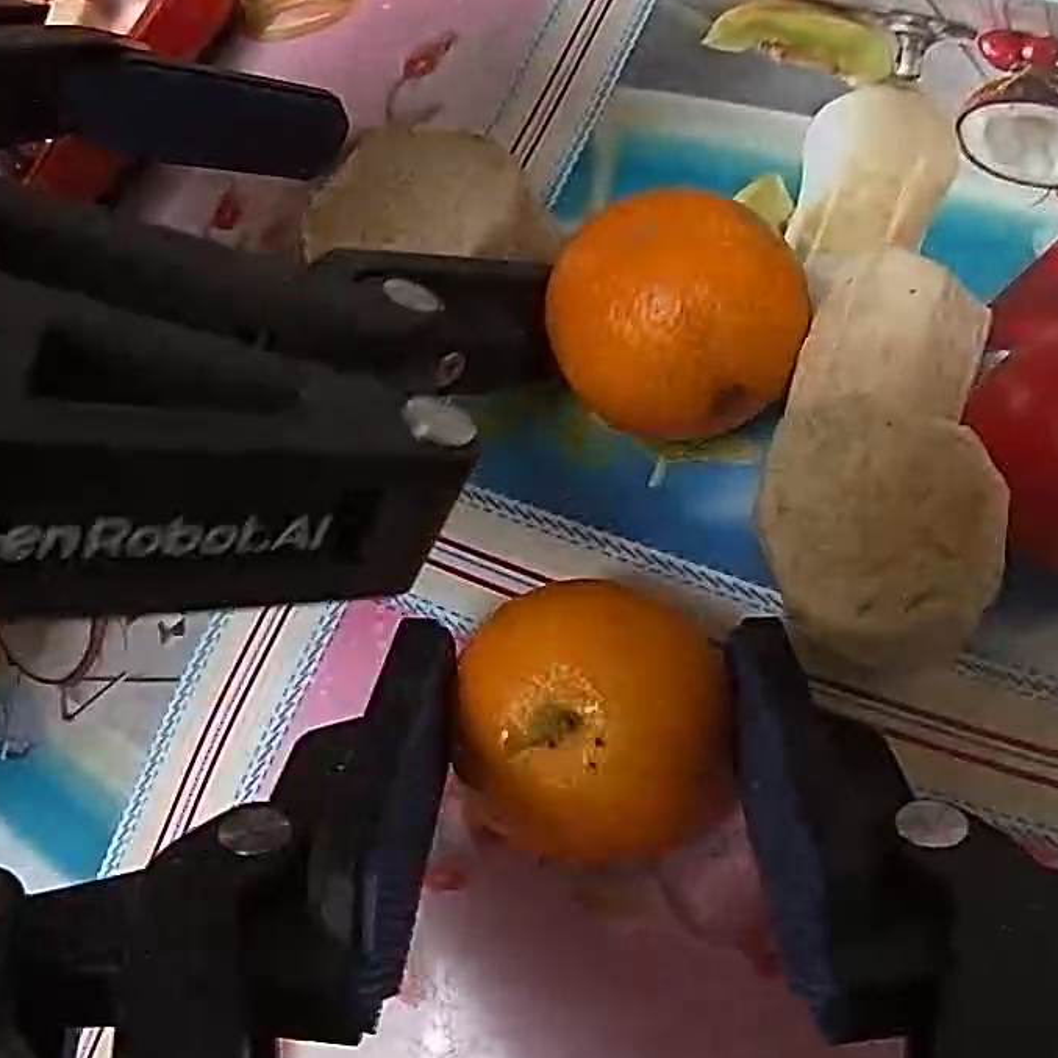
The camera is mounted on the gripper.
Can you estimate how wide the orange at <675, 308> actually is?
That'd be about 1.4in.
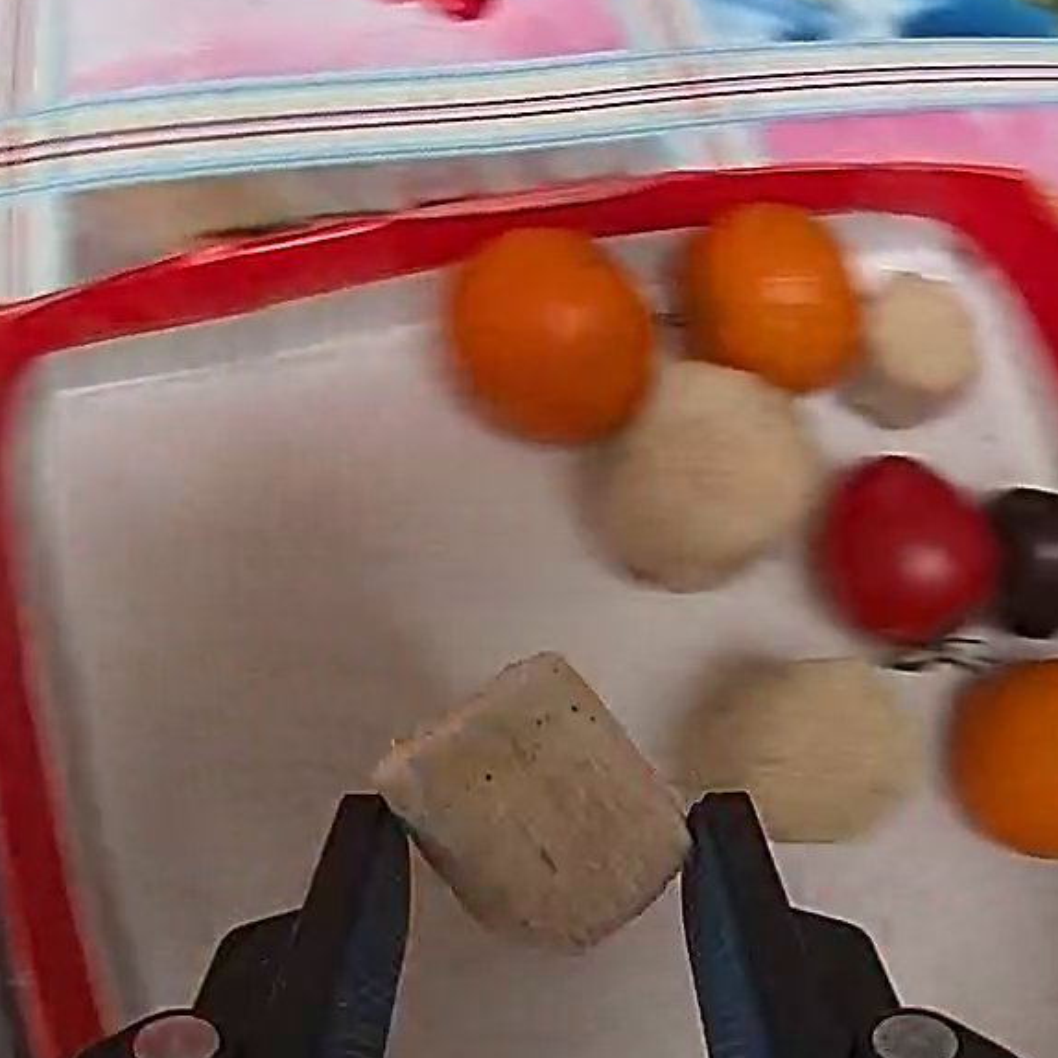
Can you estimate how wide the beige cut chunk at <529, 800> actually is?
That'd be about 0.9in.
